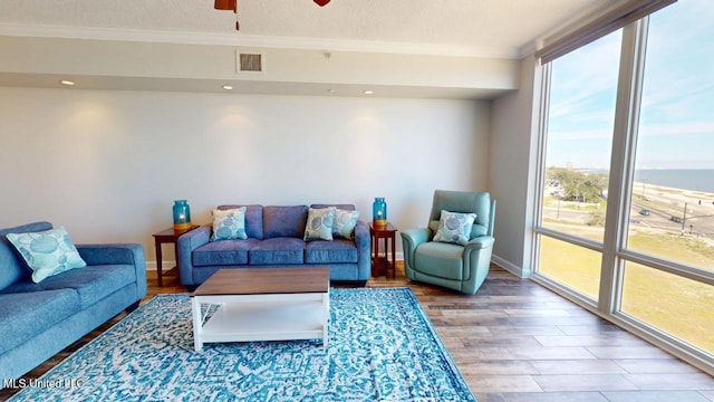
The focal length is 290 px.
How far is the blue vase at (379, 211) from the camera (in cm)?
378.3
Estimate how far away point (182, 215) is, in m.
3.561
